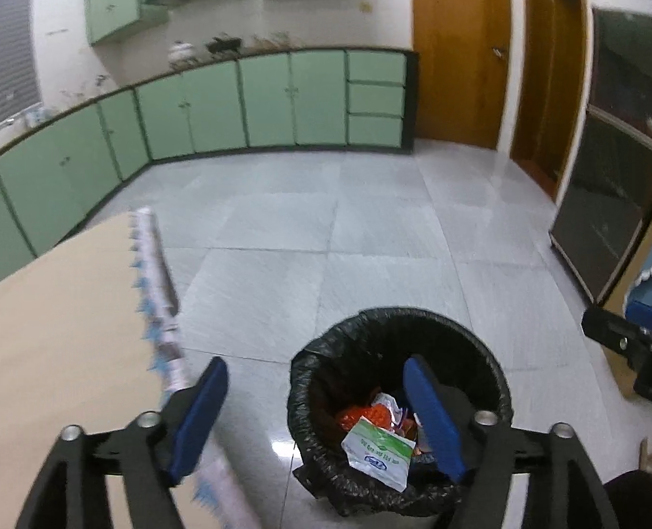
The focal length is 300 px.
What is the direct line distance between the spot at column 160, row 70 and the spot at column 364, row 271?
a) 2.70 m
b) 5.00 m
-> a)
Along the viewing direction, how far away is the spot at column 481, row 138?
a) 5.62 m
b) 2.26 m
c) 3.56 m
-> b)
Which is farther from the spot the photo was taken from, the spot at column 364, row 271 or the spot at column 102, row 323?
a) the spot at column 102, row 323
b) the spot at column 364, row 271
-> b)
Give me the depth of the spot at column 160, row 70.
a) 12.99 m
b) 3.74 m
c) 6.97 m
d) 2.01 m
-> d)
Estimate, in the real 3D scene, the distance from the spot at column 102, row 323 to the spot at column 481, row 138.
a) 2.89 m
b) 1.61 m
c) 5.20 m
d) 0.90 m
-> a)
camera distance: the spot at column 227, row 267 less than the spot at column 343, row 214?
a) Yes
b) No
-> a)
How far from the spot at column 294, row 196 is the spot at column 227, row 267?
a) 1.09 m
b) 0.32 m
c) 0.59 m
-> c)
